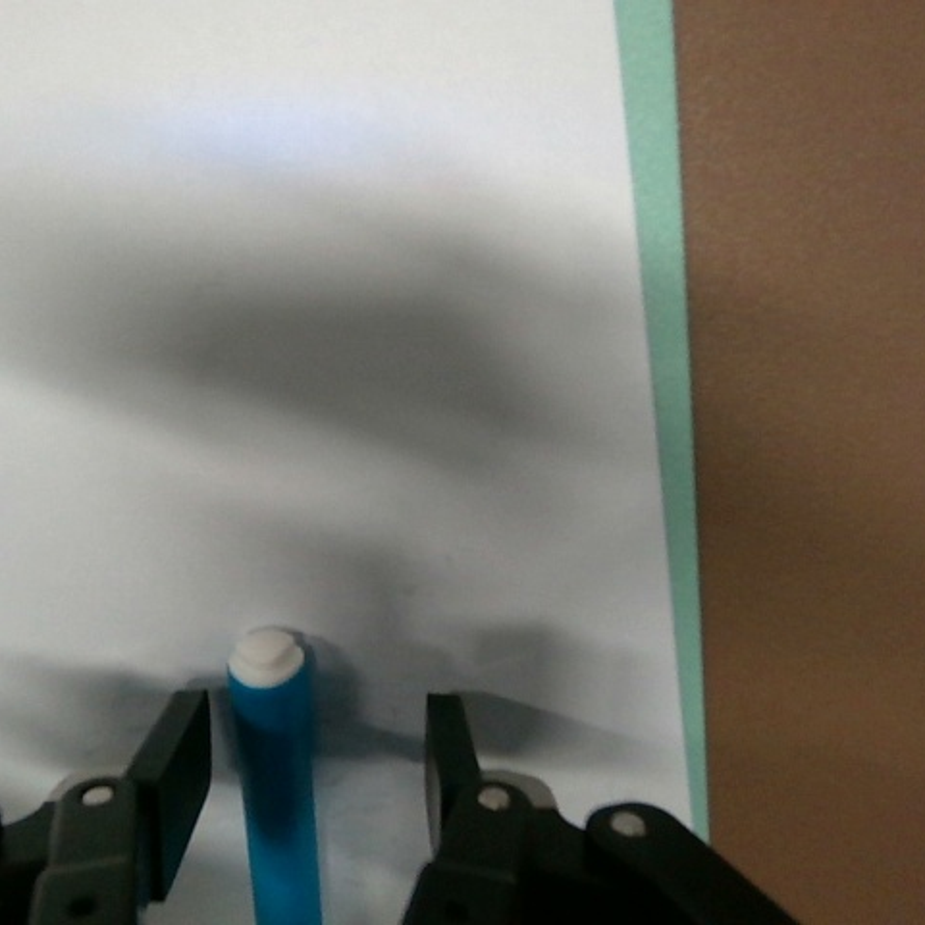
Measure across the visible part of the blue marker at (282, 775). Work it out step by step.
Physical size ~ 1.5 cm
Edge pixels: (239, 777), (312, 774)
Size in the image = sqrt((312 - 239)**2 + (777 - 774)**2) = 73 px
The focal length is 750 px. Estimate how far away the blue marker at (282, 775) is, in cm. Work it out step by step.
Depth = focal length * physical size / size in the image = 750 * 1.5 / 73 = 15.4 cm
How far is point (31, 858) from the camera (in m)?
0.108
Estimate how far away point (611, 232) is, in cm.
13.2
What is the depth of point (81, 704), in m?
0.163
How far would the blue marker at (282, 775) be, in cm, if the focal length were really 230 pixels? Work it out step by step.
Depth = focal length * physical size / size in the image = 230 * 1.5 / 73 = 4.7 cm
